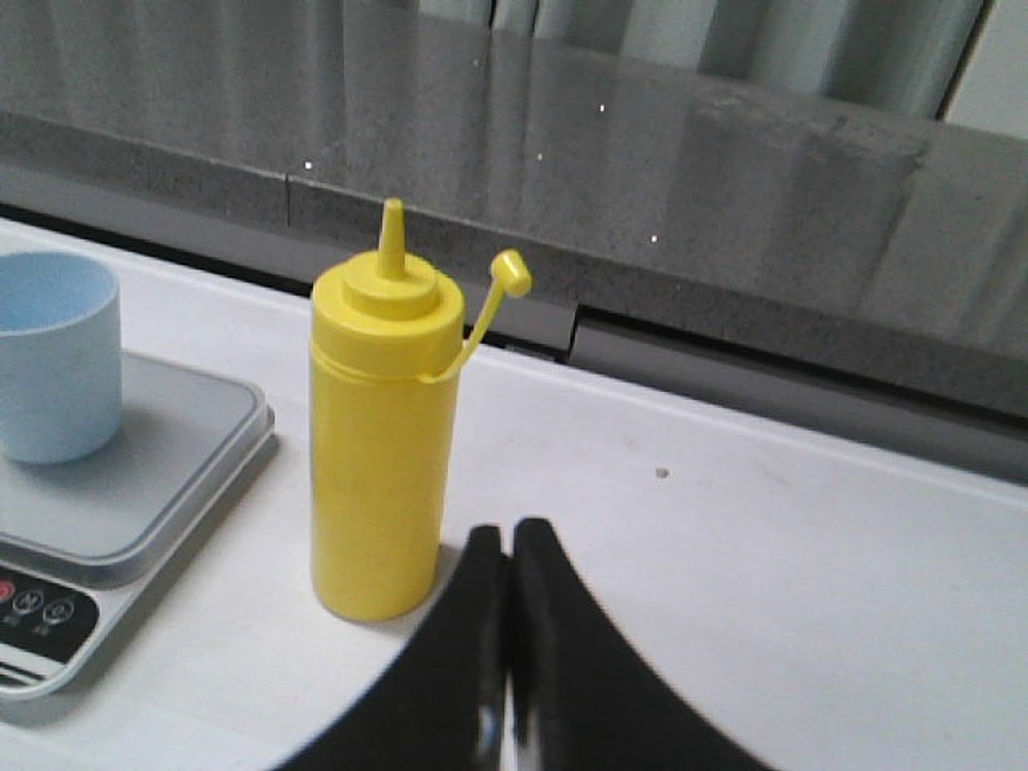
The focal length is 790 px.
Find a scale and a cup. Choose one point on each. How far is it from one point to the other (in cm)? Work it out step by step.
Scale: at (93, 522), depth ≈ 36.5 cm
Cup: at (58, 296), depth ≈ 39.4 cm
Gap across the image ≈ 11.1 cm
Depth gap = 39.4 - 36.5 = 2.9 cm
Distance = √(gap across the image² + depth gap²) = √(11.1² + 2.9²) = 11.5 cm
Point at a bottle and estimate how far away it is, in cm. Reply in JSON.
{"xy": [387, 352], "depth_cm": 29.7}
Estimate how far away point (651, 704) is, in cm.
7.2
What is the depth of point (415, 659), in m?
0.081
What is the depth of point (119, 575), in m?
0.355
